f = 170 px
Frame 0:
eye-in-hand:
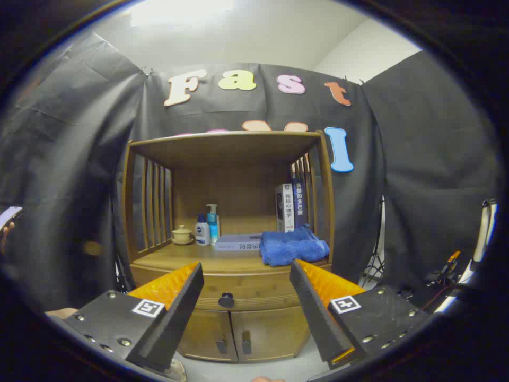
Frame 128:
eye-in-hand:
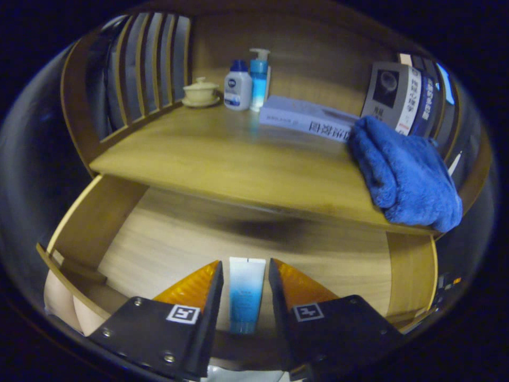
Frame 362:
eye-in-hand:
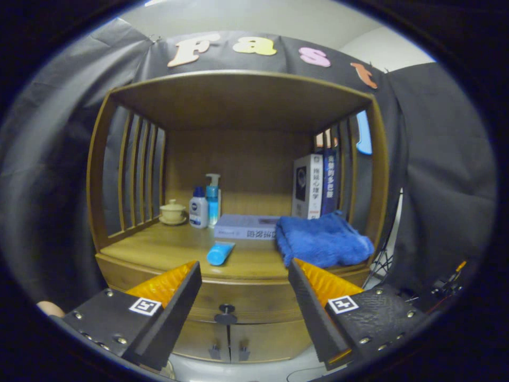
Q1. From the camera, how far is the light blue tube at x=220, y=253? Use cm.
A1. Its depth is about 26.5cm.

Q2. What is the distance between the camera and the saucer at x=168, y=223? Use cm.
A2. 47.4cm or so.

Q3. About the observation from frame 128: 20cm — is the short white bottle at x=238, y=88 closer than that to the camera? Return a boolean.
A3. false

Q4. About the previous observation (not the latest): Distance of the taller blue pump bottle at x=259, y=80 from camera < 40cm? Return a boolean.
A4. true

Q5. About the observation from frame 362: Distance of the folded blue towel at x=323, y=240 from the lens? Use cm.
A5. I'd estimate 27.3cm.

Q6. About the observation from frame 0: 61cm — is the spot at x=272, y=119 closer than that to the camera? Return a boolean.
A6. false

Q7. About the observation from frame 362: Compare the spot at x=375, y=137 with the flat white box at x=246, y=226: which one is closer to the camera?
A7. Going with the spot at x=375, y=137.

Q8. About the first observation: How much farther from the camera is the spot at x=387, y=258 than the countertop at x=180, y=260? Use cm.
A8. by 37.7cm

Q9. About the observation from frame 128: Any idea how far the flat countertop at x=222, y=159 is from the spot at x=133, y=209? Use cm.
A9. 20.0cm or so.

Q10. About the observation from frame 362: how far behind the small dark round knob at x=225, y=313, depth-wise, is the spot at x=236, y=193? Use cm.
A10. Something like 38.1cm.

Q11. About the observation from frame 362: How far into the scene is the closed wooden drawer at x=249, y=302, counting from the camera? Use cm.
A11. That's 22.8cm.

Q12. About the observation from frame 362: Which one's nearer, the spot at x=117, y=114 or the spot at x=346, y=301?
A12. The spot at x=346, y=301 is nearer.

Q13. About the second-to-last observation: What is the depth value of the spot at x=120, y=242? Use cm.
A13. That's 20.1cm.

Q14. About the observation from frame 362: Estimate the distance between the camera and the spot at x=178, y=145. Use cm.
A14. About 57.3cm.

